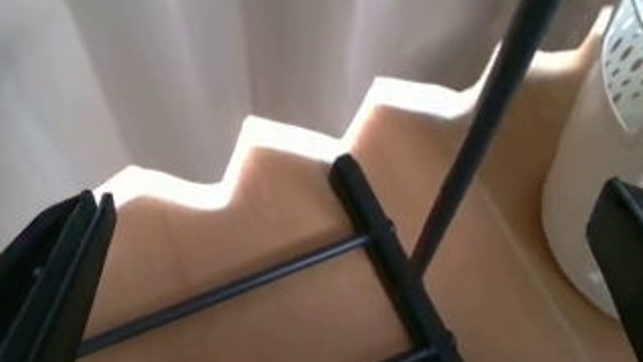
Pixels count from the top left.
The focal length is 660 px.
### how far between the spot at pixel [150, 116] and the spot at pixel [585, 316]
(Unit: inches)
It comes to 22.9 in.

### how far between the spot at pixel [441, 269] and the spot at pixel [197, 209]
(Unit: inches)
It comes to 12.9 in.

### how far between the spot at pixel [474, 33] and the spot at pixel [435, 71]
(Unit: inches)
It comes to 3.3 in.

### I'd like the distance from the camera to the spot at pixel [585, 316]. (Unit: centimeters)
Depth: 82.8 cm.

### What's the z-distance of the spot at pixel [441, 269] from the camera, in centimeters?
It's about 84.8 cm away.

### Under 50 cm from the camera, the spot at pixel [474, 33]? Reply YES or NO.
NO.

